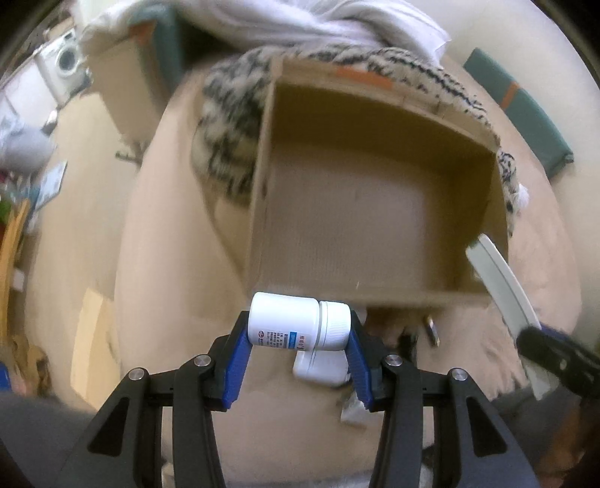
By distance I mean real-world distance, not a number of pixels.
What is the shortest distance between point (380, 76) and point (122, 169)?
1.077 metres

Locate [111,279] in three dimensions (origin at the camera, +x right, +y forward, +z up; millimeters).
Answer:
(-683, 642, -88)

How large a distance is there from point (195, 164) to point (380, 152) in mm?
244

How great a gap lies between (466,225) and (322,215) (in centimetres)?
20.9

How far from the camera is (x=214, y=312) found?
8.92 inches

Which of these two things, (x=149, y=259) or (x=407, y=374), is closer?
(x=407, y=374)

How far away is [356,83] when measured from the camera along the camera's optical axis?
0.294 meters

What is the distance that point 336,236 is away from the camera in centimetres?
26.4

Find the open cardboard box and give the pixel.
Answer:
(262, 180)

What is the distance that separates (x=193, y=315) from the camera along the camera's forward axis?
0.222m

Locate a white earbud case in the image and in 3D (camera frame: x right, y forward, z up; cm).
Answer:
(318, 370), at (2.0, 20.4, -11.1)

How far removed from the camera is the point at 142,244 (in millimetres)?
238

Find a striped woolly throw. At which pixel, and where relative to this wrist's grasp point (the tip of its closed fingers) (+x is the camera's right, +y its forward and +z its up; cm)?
(225, 150), offset (-8.4, 10.8, 15.6)

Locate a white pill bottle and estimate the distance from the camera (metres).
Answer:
(298,322), 0.097 metres

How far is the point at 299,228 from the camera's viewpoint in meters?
0.261

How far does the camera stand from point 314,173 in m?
0.268

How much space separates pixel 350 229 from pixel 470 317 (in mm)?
228

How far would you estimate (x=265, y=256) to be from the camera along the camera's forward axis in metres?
0.251

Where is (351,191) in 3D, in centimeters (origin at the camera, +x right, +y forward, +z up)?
(6.6, 27.2, 7.9)

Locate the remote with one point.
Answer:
[502, 278]

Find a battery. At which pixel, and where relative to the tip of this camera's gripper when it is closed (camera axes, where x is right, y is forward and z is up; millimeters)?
(431, 330), offset (172, 120, -62)

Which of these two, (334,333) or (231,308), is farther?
(231,308)

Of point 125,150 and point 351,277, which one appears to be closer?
point 351,277
